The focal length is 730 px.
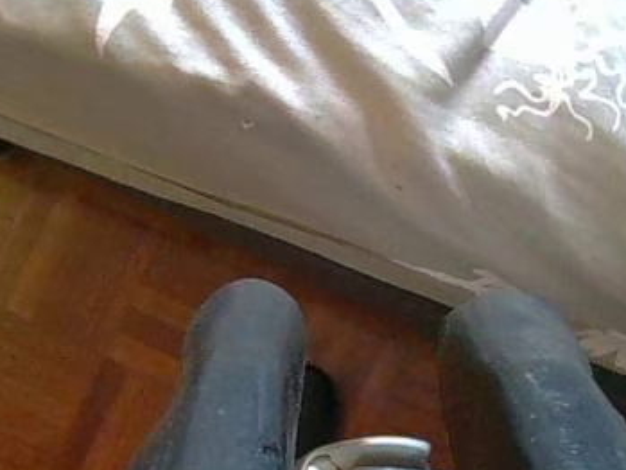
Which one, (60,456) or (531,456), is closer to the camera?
(531,456)

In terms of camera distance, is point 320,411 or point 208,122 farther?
point 320,411

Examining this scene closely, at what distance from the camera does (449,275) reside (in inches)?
13.70

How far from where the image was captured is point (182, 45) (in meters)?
0.267

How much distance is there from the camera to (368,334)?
27.04 inches

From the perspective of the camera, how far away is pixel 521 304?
3.56 inches

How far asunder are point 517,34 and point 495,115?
2.7 centimetres

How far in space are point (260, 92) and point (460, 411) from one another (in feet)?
0.641

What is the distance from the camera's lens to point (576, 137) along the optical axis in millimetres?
253

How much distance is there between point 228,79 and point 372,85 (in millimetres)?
52

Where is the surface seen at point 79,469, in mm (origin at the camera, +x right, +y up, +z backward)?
(-221, -221, -667)

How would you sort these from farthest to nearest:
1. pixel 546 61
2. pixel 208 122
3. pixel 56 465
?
pixel 56 465, pixel 208 122, pixel 546 61

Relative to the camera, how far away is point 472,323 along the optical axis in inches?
3.53

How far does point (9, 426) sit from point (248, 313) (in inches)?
26.22

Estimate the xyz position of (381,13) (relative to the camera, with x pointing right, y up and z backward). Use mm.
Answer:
(23, 75, -250)

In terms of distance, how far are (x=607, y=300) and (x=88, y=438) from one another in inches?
20.63

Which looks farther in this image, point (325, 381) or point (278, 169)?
point (325, 381)

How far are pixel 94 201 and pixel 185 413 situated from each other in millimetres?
653

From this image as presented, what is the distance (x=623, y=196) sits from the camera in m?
0.257

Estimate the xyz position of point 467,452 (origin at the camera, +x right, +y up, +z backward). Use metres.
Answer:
(0.019, -0.027, -0.087)

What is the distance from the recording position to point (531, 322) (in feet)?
0.279

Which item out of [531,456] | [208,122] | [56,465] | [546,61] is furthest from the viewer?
[56,465]

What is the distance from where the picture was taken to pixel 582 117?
0.251 meters
